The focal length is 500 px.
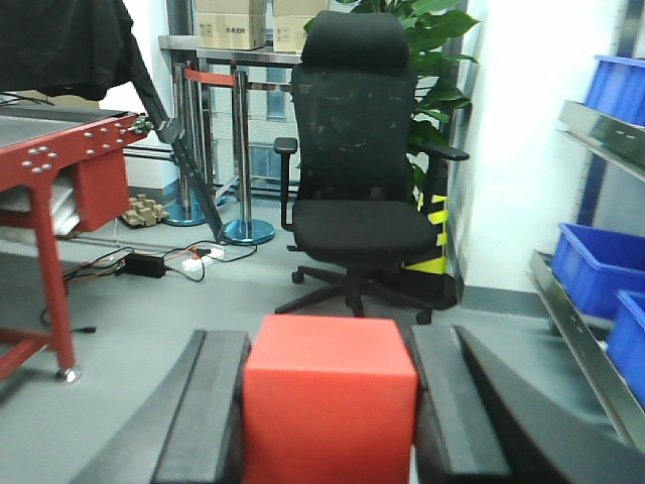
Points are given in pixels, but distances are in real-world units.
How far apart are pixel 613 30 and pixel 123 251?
7.197ft

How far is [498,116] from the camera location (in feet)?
5.935

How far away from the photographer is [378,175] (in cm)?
198.5

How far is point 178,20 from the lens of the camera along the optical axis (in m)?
2.859

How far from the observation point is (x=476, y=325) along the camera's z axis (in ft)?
6.420

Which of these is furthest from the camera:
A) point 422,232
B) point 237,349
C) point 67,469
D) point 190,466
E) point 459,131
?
point 459,131

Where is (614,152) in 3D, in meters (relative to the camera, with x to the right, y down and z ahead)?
(0.767, -0.191, 1.325)

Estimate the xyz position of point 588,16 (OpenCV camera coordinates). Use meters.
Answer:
(0.858, -0.674, 1.626)

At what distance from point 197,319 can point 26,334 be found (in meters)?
0.564

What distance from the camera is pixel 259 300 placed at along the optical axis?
6.745ft

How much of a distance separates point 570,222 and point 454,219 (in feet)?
1.703

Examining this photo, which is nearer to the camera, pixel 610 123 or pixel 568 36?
pixel 610 123

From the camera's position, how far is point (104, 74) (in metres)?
1.488

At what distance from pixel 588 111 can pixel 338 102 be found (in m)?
0.863

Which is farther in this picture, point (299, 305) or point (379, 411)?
point (299, 305)

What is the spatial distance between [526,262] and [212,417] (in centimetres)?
203.0

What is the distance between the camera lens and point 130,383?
1581 millimetres

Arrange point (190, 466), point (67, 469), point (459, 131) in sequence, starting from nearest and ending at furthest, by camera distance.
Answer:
1. point (190, 466)
2. point (67, 469)
3. point (459, 131)

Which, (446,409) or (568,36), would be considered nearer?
(446,409)

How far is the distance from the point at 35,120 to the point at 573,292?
1.713 meters

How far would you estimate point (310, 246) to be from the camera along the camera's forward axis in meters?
1.546

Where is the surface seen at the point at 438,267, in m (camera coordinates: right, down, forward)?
(0.482, 0.175, 2.060)

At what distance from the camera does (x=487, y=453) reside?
0.072 metres
